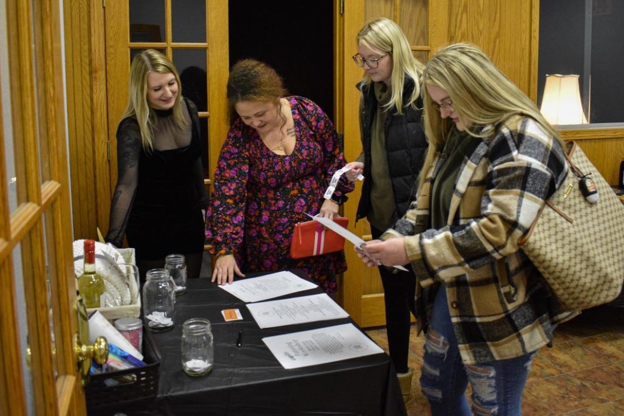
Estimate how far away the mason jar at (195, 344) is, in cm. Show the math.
Endpoints: (197, 318), (197, 377)
True size ≈ 14.4 cm
Size in the image = 377 − 318 = 59 px
Focal length ≈ 610 px
Distance from the camera = focal length × true size ÷ size in the image = 610 × 14.4 ÷ 59 = 148.9 cm
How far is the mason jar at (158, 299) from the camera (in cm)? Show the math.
Endpoints: (158, 268), (158, 330)
True size ≈ 18.1 cm
Size in the image = 330 − 268 = 62 px
Distance from the camera = focal length × true size ÷ size in the image = 610 × 18.1 ÷ 62 = 178.1 cm
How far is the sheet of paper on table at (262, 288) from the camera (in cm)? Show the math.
Endpoints: (218, 286), (318, 286)
True size ≈ 34.0 cm
Size in the image = 318 − 218 = 100 px
Distance from the camera = focal length × true size ÷ size in the image = 610 × 34.0 ÷ 100 = 207.4 cm
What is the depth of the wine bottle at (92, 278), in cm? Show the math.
Endpoints: (84, 240), (98, 308)
True size ≈ 18.5 cm
Size in the image = √((98 − 84)² + (308 − 240)²) = 69 px
Distance from the camera = focal length × true size ÷ size in the image = 610 × 18.5 ÷ 69 = 163.6 cm
